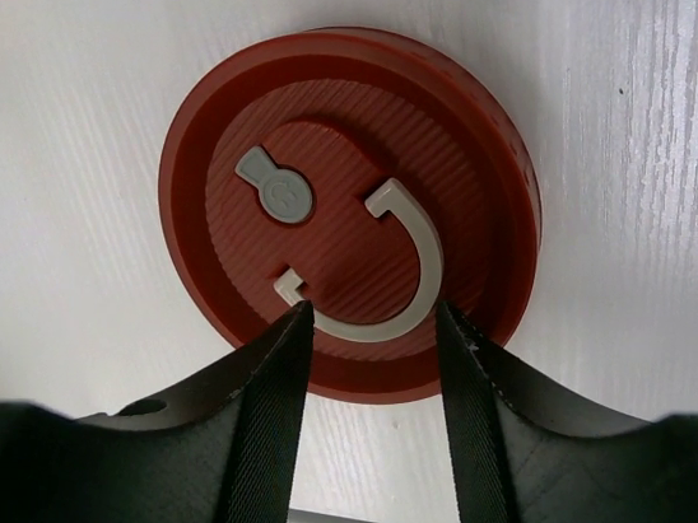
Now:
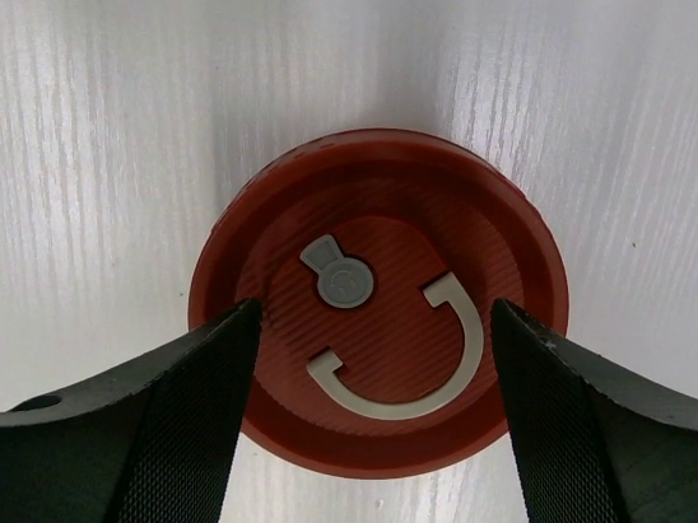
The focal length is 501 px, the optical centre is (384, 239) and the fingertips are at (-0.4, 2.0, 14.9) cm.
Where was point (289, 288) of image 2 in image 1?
[236, 203]
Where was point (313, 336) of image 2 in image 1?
[270, 252]
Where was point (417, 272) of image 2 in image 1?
[347, 180]
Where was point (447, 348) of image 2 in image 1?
[402, 264]
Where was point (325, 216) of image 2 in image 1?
[253, 128]
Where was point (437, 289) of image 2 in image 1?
[378, 198]
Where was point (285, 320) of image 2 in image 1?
[242, 235]
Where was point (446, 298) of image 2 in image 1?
[388, 207]
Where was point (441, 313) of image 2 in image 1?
[385, 224]
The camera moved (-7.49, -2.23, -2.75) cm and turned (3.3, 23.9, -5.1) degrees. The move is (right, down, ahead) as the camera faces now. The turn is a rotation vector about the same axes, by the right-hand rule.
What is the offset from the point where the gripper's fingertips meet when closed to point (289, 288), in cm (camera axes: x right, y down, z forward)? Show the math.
Match in image 1: (236, 203)
Lens distortion: small
With the camera's turn undone = (236, 203) rotated by (-3.3, -23.9, 5.1) degrees = (-36, 200)
Shift in x = -36 - 289 = -325 px
Pixels from centre = -36 - 384 = -420 px
Depth = (focal length × move right - pixels from centre × move ahead) / shift = (501 × (-7.49) - (-420) × (-2.75)) / (-325) = (-3752.49 - 1155) / (-325) = -4907.49 / (-325) = 15.1 cm
Right of the camera = (x - centre x) × depth / focal length = (289 - 384) × 15.1 / 501 = -2.9 cm
Down from the camera = (y - centre y) × depth / focal length = (288 - 239) × 15.1 / 501 = 1.5 cm
Offset = (right, down, depth) - fingertips = (-2.9, 1.5, 15.1) - (-0.4, 2.0, 14.9) = (-2.5, -0.5, 0.2) cm
Between the fingers? maybe
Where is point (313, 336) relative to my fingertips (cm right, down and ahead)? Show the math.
Match in image 1: (270, 252)
Lens distortion: small
With the camera's turn undone = (270, 252) rotated by (-3.3, -23.9, 5.1) degrees = (7, 264)
Shift in x = 7 - 313 = -306 px
Pixels from centre = 7 - 384 = -377 px
Depth = (focal length × move right - pixels from centre × move ahead) / shift = (501 × (-7.49) - (-377) × (-2.75)) / (-306) = (-3752.49 - 1036.75) / (-306) = -4789.24 / (-306) = 15.7 cm
Right of the camera = (x - centre x) × depth / focal length = (313 - 384) × 15.7 / 501 = -2.2 cm
Down from the camera = (y - centre y) × depth / focal length = (336 - 239) × 15.7 / 501 = 3.0 cm
Offset = (right, down, depth) - fingertips = (-2.2, 3.0, 15.7) - (-0.4, 2.0, 14.9) = (-1.8, 1.0, 0.8) cm
Between the fingers? maybe
